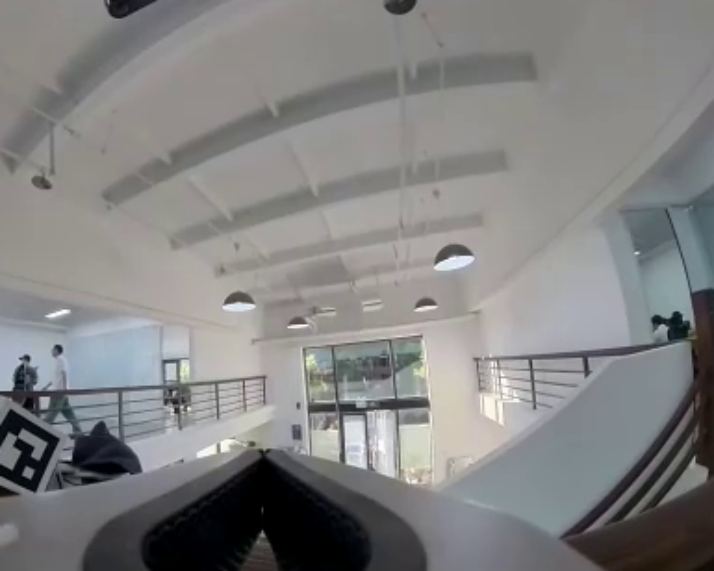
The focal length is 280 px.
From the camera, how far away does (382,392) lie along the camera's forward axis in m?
5.538

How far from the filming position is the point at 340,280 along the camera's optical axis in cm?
519.6

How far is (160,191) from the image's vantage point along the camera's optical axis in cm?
247.3

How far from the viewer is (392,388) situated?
217.95 inches

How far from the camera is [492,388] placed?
4.707m

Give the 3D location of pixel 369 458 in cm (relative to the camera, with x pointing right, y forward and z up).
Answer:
(43.1, 528.5, -351.8)

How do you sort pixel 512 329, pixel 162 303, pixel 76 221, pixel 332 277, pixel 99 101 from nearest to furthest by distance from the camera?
pixel 99 101 < pixel 76 221 < pixel 162 303 < pixel 512 329 < pixel 332 277

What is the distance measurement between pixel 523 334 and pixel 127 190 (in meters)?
4.873

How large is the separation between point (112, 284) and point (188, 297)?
1.318m

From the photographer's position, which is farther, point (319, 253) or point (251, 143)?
point (319, 253)

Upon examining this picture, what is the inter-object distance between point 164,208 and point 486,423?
633.2 centimetres

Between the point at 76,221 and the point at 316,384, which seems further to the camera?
the point at 316,384

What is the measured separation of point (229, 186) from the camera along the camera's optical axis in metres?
2.736

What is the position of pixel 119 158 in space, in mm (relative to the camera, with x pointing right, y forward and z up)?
(-2022, 1886, 1257)

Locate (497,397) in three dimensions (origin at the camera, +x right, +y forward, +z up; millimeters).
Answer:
(2278, 4250, -1659)

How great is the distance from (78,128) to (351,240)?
133.76 inches

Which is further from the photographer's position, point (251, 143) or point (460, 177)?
point (460, 177)

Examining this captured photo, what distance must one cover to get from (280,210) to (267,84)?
59.64 inches

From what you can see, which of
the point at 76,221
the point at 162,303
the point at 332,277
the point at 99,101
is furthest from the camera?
the point at 332,277

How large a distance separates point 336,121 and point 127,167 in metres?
1.957

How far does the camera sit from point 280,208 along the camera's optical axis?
3.172 meters

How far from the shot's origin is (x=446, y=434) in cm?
516.7

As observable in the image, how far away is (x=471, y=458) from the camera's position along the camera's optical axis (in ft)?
16.316
